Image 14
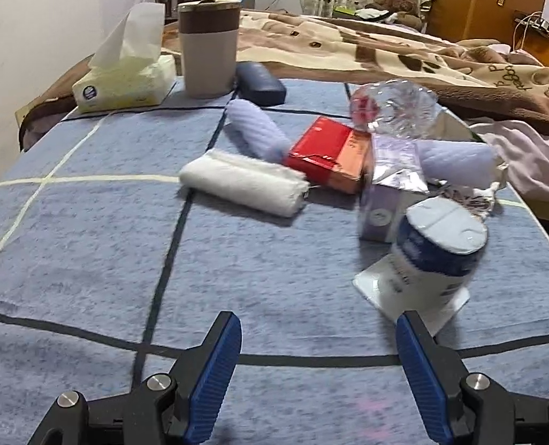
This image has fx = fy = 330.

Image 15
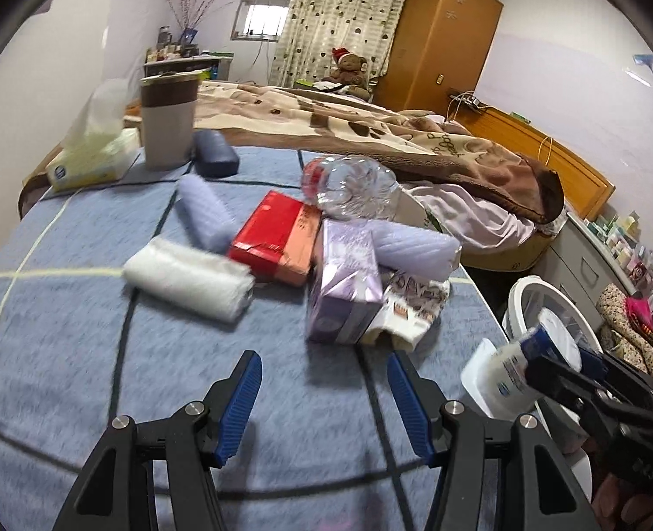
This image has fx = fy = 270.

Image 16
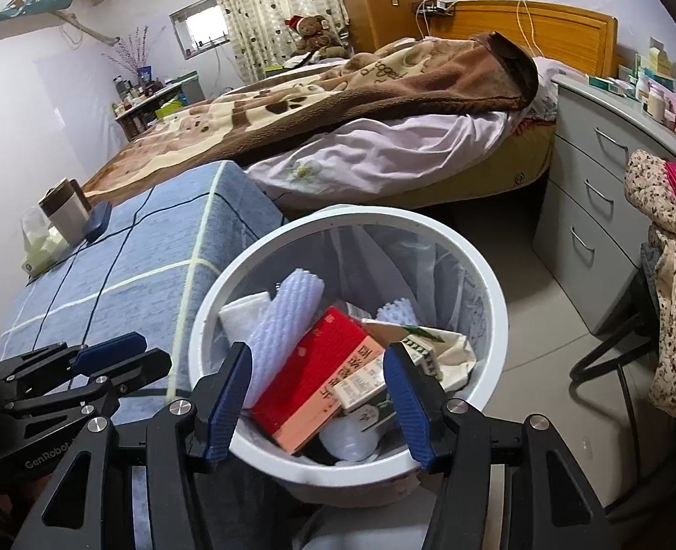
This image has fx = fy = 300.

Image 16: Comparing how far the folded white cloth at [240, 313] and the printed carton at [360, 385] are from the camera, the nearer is the printed carton.
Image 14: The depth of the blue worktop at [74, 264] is 20.2 cm.
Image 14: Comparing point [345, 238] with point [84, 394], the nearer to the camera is point [84, 394].
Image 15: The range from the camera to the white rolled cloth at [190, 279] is 16.4 cm.
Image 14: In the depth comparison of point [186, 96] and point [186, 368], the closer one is point [186, 368].
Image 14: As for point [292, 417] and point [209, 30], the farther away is point [209, 30].
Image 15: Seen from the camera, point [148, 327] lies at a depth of 14.8 cm.
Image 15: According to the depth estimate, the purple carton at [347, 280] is 15.1 cm from the camera.
